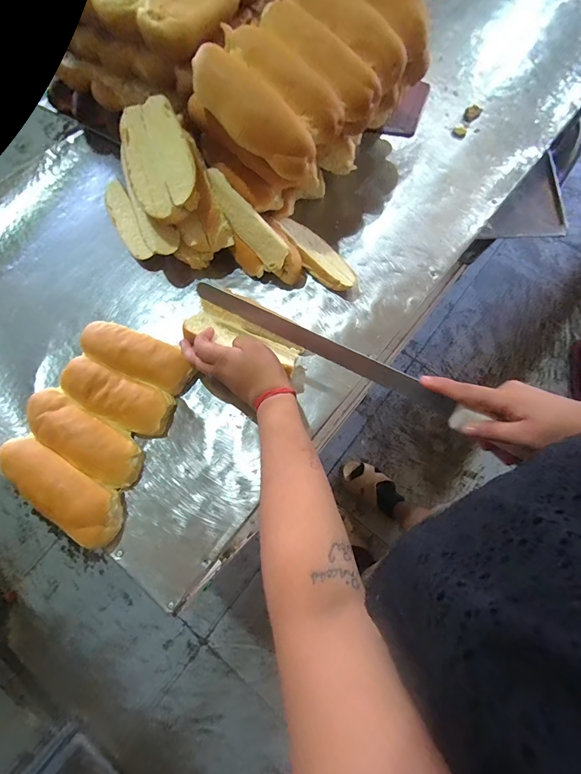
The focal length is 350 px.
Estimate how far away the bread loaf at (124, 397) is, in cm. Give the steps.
Edge pixels: (61, 373), (172, 421)
Physical span ≈ 14.9 cm
Span in the image = √((172 − 61)² + (421 − 373)²) = 121 px
Distance from the camera = focal length × physical span ÷ span in the image = 350 × 14.9 ÷ 121 = 43.1 cm
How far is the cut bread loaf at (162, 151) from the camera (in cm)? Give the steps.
Edge pixels: (137, 105), (174, 222)
Physical span ≈ 15.1 cm
Span in the image = √((174 − 137)² + (222 − 105)²) = 123 px
Distance from the camera = focal length × physical span ÷ span in the image = 350 × 15.1 ÷ 123 = 43.0 cm
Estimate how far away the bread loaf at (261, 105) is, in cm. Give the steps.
Edge pixels: (194, 56), (308, 170)
Physical span ≈ 17.7 cm
Span in the image = √((308 − 194)² + (170 − 56)²) = 161 px
Distance from the camera = focal length × physical span ÷ span in the image = 350 × 17.7 ÷ 161 = 38.5 cm
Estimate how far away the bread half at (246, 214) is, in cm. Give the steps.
Edge pixels: (207, 173), (284, 261)
Physical span ≈ 15.2 cm
Span in the image = √((284 − 207)² + (261 − 173)²) = 117 px
Distance from the camera = focal length × physical span ÷ span in the image = 350 × 15.2 ÷ 117 = 45.5 cm
